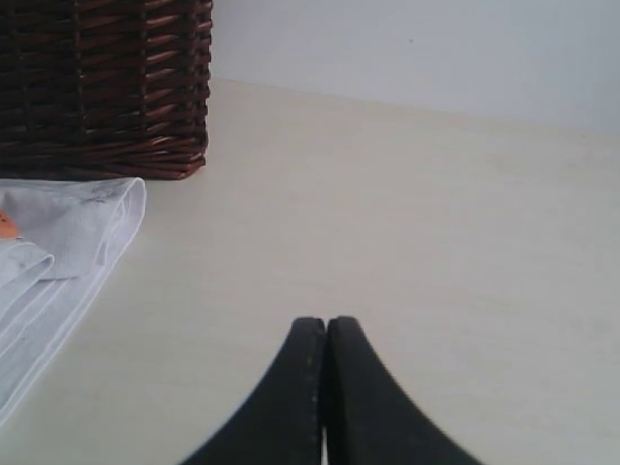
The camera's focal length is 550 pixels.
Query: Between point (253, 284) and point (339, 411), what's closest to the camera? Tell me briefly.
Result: point (339, 411)
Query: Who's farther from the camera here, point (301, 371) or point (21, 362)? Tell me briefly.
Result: Point (21, 362) is the more distant one.
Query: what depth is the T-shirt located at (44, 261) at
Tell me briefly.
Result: 355 mm from the camera.
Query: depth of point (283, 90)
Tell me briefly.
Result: 660 mm or so.
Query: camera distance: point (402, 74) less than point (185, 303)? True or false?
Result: false
